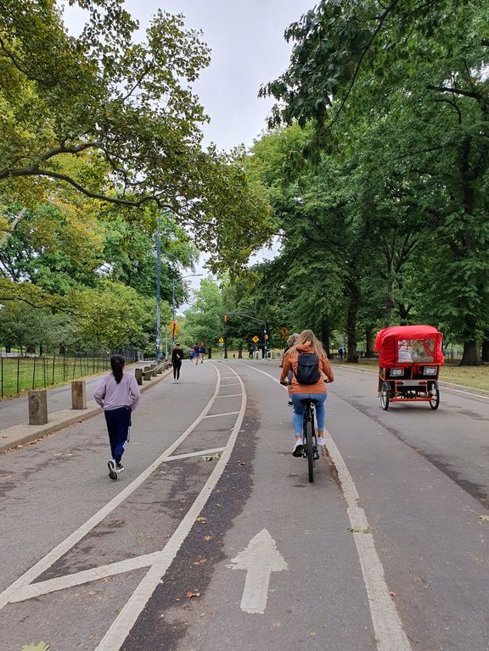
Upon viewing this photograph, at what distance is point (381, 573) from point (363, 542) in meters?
0.61

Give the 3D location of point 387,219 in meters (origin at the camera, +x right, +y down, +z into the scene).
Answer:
(9.82, -7.25, 33.73)

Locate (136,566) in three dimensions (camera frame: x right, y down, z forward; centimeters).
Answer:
(-87, 195, 399)

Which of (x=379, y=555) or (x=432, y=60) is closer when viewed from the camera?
(x=379, y=555)

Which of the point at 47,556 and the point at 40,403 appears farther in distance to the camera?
the point at 40,403

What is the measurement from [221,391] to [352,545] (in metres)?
15.9

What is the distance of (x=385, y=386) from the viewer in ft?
43.3

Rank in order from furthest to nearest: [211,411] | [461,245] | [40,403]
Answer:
1. [461,245]
2. [211,411]
3. [40,403]

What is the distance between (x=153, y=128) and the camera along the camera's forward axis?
12.5 m

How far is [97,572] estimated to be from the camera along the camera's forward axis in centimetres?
391

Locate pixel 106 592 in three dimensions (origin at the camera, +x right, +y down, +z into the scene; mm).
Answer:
(-999, 1935, 3586)

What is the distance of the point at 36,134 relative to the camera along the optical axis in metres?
13.7

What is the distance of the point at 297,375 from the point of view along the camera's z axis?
678 centimetres

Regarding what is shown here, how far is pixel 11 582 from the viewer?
12.5 ft

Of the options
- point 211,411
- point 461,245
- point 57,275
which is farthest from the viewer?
point 57,275

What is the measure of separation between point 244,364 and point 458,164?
89.2 ft

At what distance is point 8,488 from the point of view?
21.2ft

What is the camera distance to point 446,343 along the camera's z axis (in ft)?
150

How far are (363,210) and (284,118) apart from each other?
24346mm

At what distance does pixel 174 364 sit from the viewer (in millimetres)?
25715

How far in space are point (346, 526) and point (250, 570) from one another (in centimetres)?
132

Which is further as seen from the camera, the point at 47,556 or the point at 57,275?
the point at 57,275

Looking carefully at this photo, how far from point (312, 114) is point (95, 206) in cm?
1255
